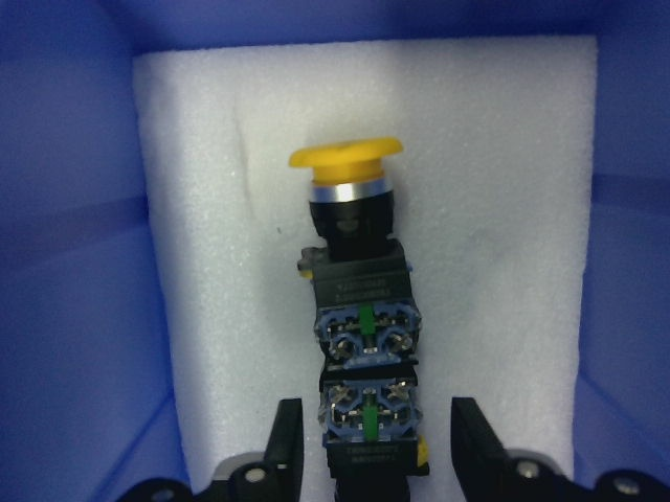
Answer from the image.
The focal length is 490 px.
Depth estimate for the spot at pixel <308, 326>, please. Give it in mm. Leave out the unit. 194
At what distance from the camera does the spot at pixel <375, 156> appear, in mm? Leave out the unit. 155
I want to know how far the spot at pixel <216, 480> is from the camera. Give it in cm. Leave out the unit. 11.3
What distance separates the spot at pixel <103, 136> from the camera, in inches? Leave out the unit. 6.2
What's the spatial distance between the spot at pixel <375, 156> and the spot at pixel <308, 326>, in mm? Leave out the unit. 76
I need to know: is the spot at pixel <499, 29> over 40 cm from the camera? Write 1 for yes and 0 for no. 0
